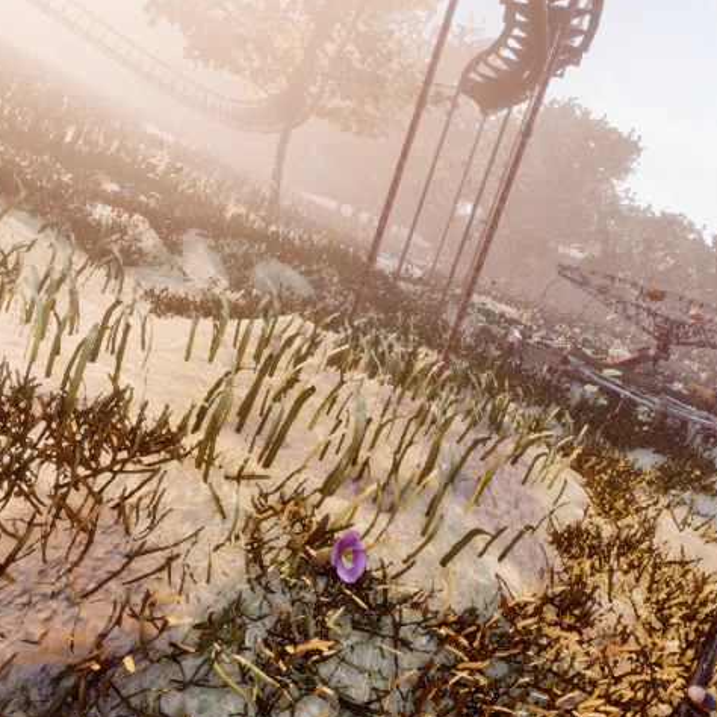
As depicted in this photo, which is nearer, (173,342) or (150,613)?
(150,613)

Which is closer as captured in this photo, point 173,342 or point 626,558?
point 626,558

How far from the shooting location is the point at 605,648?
184 inches

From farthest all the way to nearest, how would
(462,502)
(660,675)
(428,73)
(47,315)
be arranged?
(428,73) > (47,315) > (462,502) > (660,675)

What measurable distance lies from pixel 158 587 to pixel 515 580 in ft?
12.5

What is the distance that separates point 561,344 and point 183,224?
16929 mm

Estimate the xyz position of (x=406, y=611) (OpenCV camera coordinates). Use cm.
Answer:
(41, 204, 406)

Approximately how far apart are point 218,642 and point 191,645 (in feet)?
0.55

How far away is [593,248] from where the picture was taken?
73.3 m

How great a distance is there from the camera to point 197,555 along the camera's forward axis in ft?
11.3

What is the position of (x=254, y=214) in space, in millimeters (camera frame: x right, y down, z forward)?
(-6207, -8957, 29767)

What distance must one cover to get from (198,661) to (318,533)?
1.10 m

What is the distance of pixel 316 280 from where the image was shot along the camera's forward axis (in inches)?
713

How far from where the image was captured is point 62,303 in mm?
9386

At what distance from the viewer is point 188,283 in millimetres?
13474

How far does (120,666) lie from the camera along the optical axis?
2837 mm

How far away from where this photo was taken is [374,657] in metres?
3.88

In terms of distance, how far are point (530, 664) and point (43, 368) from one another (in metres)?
5.52

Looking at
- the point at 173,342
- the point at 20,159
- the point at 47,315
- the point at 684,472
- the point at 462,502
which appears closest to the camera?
the point at 462,502

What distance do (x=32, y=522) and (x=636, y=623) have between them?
5435 millimetres

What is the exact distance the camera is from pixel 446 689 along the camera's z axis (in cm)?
373

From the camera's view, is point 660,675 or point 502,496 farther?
point 502,496

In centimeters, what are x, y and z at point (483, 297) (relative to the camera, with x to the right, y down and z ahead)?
(985, -488, 3675)
